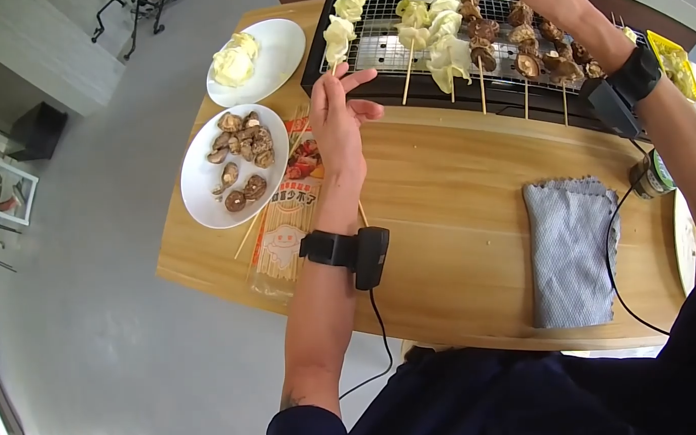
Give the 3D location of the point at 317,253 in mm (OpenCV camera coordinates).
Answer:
(-34, 39, 343)

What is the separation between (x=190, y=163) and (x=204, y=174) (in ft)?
0.111

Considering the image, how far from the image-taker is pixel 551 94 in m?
0.333

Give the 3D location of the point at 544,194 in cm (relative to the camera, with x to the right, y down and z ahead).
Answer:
(25.7, -2.9, 35.0)

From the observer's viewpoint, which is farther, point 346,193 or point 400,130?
point 400,130

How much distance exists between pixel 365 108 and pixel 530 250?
27.7cm

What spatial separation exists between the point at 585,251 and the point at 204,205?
565 mm

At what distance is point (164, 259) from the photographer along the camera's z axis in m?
0.485

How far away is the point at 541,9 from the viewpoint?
0.180 meters

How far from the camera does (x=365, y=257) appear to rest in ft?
1.126

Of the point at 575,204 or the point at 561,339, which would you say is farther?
the point at 575,204

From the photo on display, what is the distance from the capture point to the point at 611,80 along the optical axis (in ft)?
0.615

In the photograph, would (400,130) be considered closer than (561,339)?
No

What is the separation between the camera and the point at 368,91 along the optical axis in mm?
491

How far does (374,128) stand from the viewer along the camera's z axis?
43.1 centimetres

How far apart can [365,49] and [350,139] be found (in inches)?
11.25

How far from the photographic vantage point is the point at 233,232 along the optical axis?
1.478 feet

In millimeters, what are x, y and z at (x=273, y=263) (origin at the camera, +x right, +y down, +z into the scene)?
(-102, 64, 417)

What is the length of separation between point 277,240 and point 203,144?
21.9cm

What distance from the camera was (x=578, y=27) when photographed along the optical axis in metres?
0.173

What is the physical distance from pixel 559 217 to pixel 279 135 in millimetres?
405
